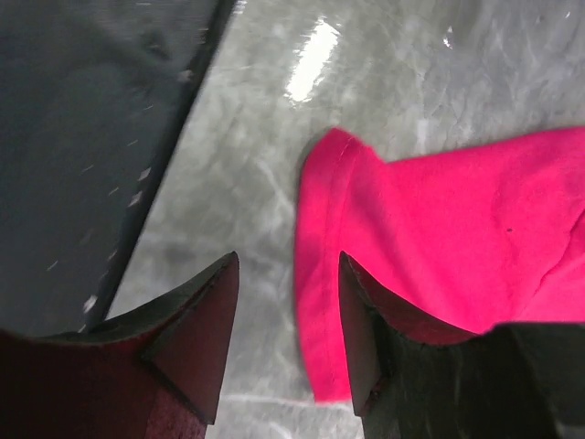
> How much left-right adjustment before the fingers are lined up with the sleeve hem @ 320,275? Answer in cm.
right: 1.5 cm
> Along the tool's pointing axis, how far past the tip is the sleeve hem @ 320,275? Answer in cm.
~0.6 cm
